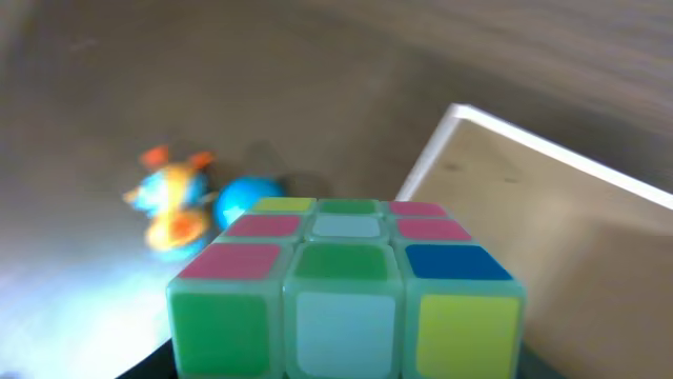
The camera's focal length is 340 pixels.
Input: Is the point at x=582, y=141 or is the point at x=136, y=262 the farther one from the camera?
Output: point at x=136, y=262
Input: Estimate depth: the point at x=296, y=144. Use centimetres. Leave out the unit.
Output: 36.4
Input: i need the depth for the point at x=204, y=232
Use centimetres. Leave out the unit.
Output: 36.0
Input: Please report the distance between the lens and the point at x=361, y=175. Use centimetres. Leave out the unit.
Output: 33.7
